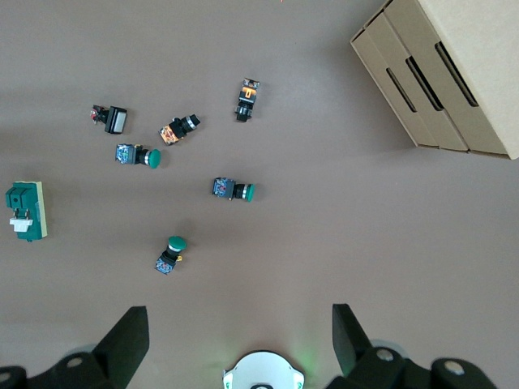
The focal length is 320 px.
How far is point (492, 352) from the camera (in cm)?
71.2
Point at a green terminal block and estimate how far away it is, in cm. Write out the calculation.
Pixel: (24, 198)
Opposite edges: (22, 182), (29, 240)
Size in pixels = sqrt((29 - 22)**2 + (240 - 182)**2) = 58 px
Real size ~ 12.1 cm
Distance = focal length * real size / size in pixels = 320 * 12.1 / 58 = 66.8 cm
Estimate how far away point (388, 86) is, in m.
0.549
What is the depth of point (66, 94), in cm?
60.9
